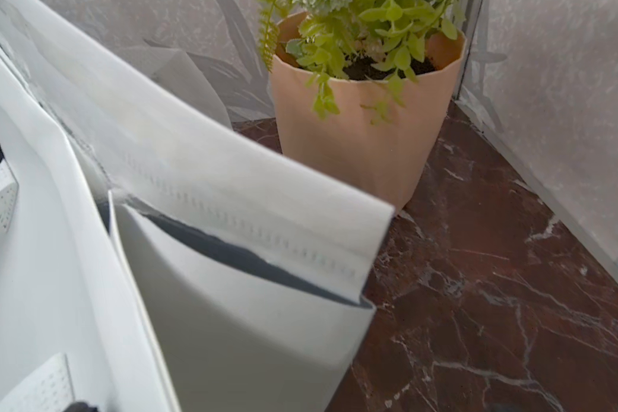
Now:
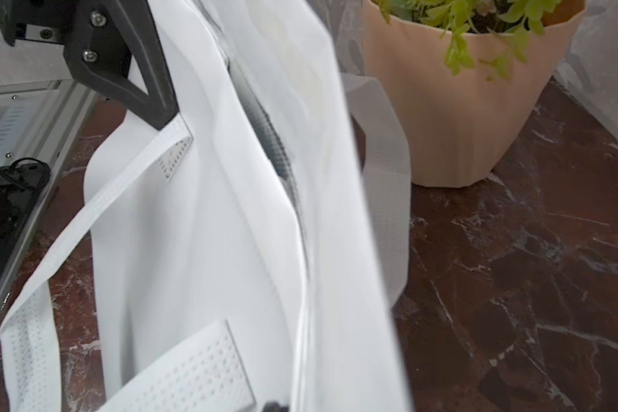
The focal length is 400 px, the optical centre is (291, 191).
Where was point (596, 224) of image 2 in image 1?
[497, 258]
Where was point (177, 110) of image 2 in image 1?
[1, 157]
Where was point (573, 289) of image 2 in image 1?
[470, 324]
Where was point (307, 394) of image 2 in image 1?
moved
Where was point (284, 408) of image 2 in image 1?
moved
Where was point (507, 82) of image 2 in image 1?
[394, 125]
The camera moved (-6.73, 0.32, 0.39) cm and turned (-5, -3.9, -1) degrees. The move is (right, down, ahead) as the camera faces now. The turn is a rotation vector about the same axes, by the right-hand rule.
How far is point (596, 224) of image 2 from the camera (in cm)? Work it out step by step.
Same point in image 1: (497, 258)
Lens distortion: small
With the camera's turn undone = (497, 258) rotated by (5, 3.9, 1) degrees = (529, 228)
Disparity in x = 529 - 596 = -67 px
Pixels from centre = 529 - 291 = 238 px
Depth = (focal length * move right - pixels from centre * move ahead) / disparity = (400 * (-6.73) - 238 * 0.39) / (-67) = (-2692 - 92.82) / (-67) = -2784.82 / (-67) = 41.6 cm
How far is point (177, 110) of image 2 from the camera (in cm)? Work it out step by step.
Same point in image 1: (1, 157)
Lens distortion: small
With the camera's turn undone = (1, 157) rotated by (5, 3.9, 1) degrees = (39, 119)
Disparity in x = 39 - 177 = -138 px
Pixels from centre = 39 - 291 = -252 px
Depth = (focal length * move right - pixels from centre * move ahead) / disparity = (400 * (-6.73) - (-252) * 0.39) / (-138) = (-2692 - (-98.28)) / (-138) = -2593.72 / (-138) = 18.8 cm
